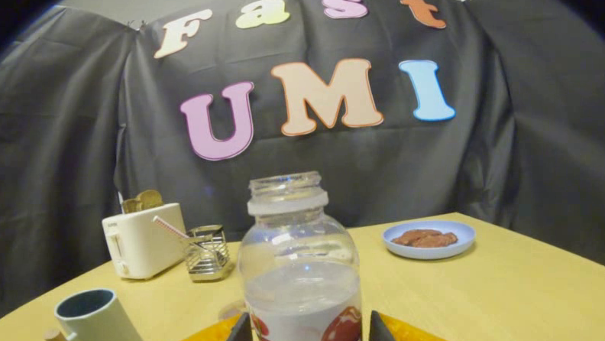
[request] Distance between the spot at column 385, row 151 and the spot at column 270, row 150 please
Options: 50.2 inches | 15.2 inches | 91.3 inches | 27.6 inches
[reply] 15.2 inches
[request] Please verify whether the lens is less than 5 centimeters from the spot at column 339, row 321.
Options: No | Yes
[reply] No
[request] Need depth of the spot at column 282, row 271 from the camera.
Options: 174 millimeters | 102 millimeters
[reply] 102 millimeters
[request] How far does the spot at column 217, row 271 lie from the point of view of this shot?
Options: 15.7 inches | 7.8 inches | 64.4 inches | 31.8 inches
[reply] 15.7 inches
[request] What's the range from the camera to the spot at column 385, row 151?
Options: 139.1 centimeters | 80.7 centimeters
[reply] 80.7 centimeters
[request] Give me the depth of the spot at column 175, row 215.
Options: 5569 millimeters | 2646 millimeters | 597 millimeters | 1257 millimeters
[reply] 597 millimeters
